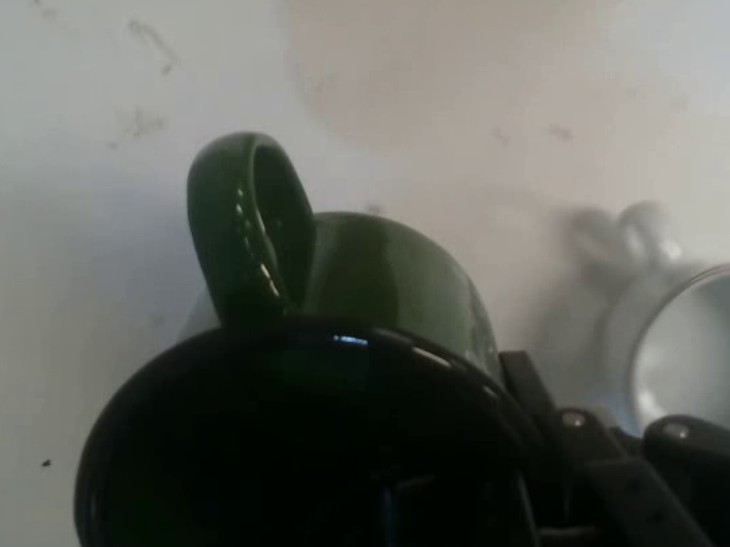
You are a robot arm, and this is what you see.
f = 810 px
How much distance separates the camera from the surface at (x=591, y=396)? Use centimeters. Approximately 34.2 cm
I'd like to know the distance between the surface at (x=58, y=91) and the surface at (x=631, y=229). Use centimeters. Approximately 24.9 cm
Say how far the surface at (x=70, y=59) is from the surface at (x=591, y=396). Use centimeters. Approximately 26.4 cm
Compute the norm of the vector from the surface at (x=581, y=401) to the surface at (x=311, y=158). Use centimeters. Approximately 15.2 cm
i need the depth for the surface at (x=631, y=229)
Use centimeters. Approximately 33.3 cm
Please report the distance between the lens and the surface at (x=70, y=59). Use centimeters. Approximately 35.0 cm
